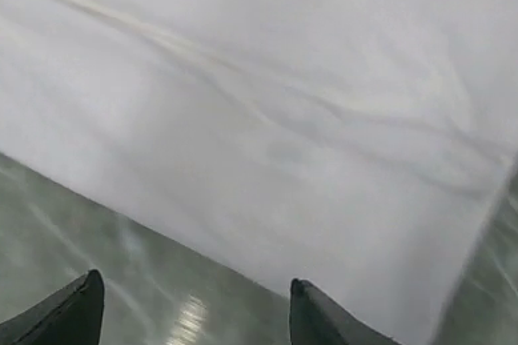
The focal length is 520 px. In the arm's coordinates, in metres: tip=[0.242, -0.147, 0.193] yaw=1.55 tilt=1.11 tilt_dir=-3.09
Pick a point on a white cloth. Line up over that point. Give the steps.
White cloth: at (306, 101)
Spot straight below the gripper: (247, 321)
Gap right in the picture ~ 0.040 m
Gap up in the picture ~ 0.147 m
Picture right, in the arm's axes = (cos(yaw), sin(yaw)) = (cos(1.55), sin(1.55)) = (0.021, 1.000)
Picture up, in the arm's axes = (-sin(yaw), cos(yaw)) = (-1.000, 0.021)
Move = gap right * picture right + gap up * picture up = 0.040 * (0.021, 1.000) + 0.147 * (-1.000, 0.021) = (-0.146, 0.043) m
Goal = tip + move = (0.242, -0.147) + (-0.146, 0.043) = (0.096, -0.104) m
Length of the move = sqrt((-0.146)**2 + 0.043**2) = 0.152 m
Already lined up (within 0.02 m)? 0.152 >= 0.02, so no
